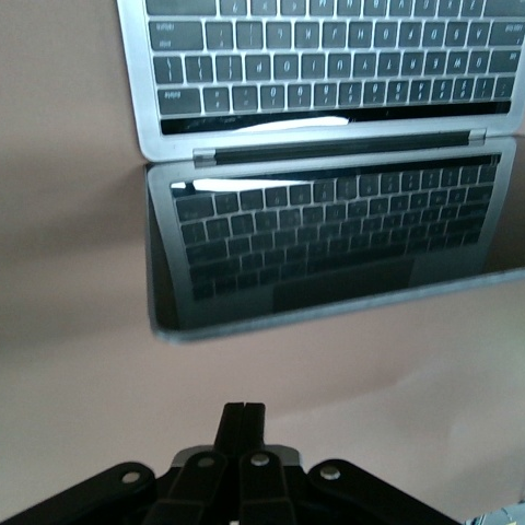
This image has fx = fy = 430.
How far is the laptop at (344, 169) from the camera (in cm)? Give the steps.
Physical size ≈ 23.3 cm
Edge pixels: (147, 169), (510, 169)
Size in the image = 510 − 147 = 363 px
Distance = focal length × physical size / size in the image = 430 × 23.3 / 363 = 27.6 cm
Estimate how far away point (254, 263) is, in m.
0.146
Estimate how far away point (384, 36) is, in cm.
28.4
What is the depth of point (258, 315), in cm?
11.5
